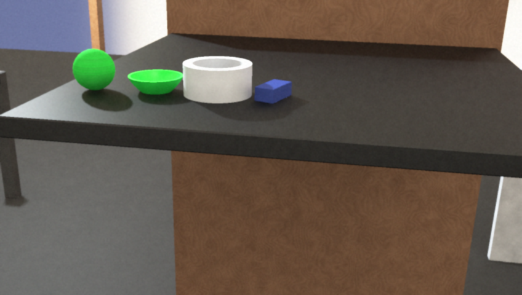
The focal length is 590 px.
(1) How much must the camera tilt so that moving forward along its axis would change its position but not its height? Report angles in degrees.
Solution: roughly 20°
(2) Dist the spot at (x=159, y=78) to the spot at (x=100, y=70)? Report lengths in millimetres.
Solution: roughly 100 millimetres
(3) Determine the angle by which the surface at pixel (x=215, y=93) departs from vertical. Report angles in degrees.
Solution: roughly 0°
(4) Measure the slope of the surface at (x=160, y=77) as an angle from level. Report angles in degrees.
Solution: roughly 53°
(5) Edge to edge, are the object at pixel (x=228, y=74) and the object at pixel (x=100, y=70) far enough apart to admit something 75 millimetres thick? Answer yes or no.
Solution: yes
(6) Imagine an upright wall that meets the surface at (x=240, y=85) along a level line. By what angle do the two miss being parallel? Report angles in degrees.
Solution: roughly 0°
